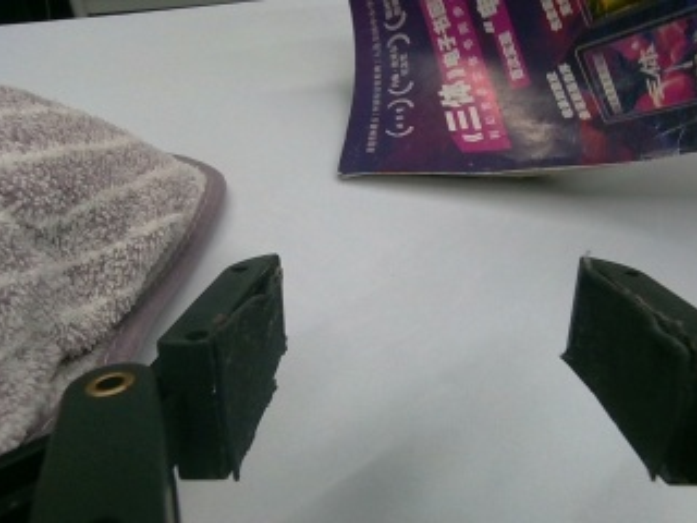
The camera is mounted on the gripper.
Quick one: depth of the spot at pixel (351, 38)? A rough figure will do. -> I'd estimate 38 centimeters.
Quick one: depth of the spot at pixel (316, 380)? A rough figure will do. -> I'd estimate 15 centimeters.
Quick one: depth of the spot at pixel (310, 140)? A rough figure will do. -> I'd estimate 25 centimeters.
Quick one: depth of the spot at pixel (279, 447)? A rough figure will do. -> I'd estimate 13 centimeters.
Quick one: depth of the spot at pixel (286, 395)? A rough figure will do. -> I'd estimate 14 centimeters.
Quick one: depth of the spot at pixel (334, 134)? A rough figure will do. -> I'd estimate 26 centimeters.
